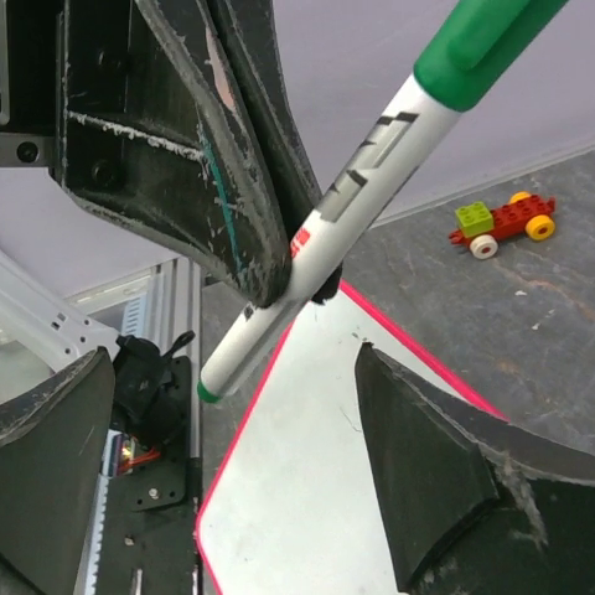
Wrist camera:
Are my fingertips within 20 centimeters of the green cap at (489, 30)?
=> Yes.
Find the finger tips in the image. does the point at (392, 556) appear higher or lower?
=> Lower.
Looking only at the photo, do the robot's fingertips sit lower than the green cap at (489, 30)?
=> Yes.
